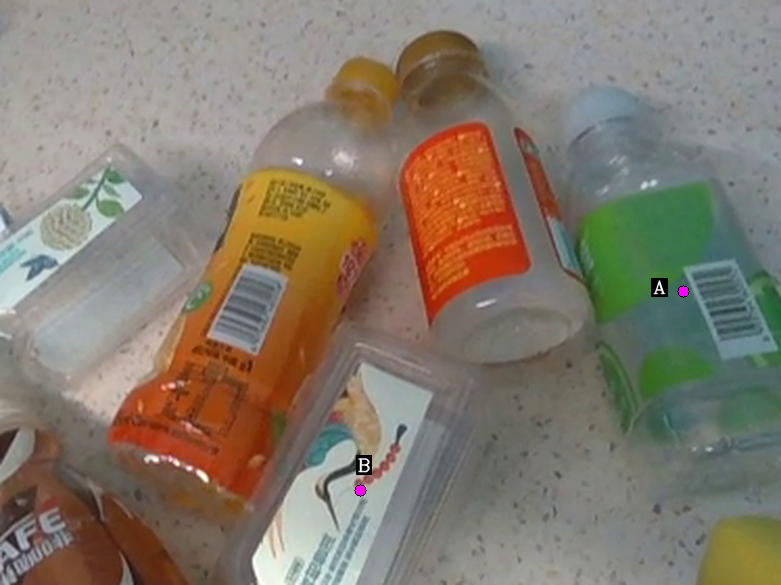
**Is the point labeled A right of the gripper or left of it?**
Right

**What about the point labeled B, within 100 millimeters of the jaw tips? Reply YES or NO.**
NO

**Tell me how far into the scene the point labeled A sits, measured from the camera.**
Approximately 265 millimeters

